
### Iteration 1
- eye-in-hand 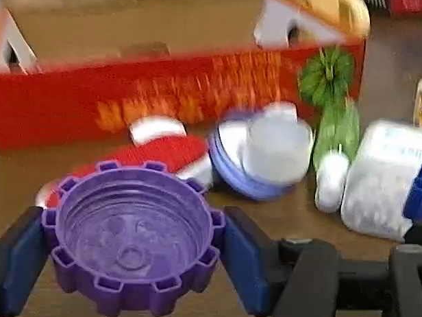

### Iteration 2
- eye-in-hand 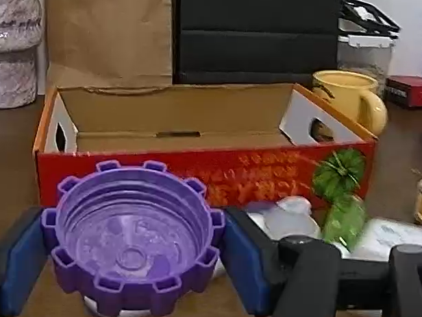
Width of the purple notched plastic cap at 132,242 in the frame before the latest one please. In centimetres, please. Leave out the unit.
4.6
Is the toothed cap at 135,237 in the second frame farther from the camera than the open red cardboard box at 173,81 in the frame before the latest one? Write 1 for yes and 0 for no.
0
